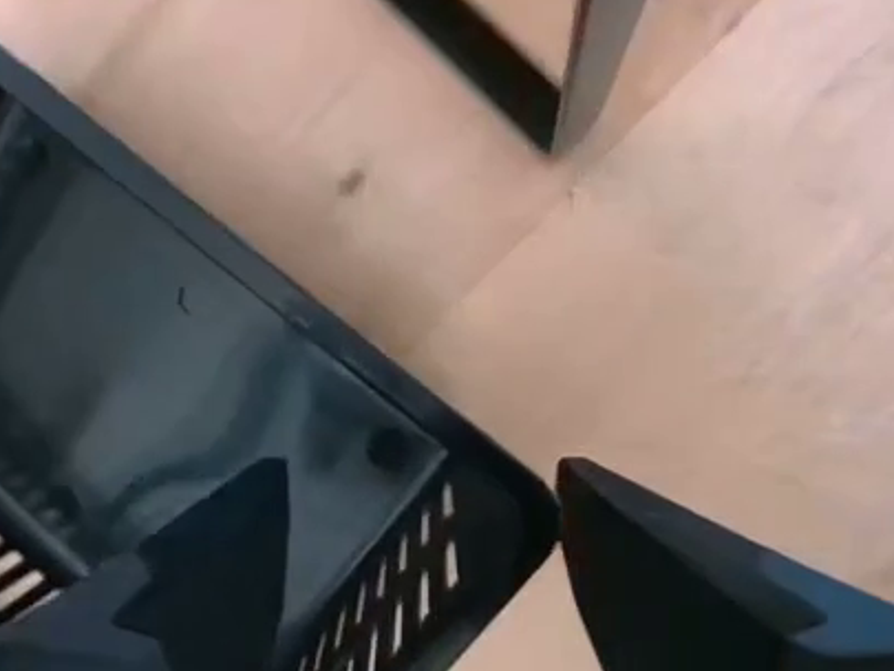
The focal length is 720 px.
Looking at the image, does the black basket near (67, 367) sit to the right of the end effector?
No.
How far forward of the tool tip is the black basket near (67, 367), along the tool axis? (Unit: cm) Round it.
6 centimeters ahead.
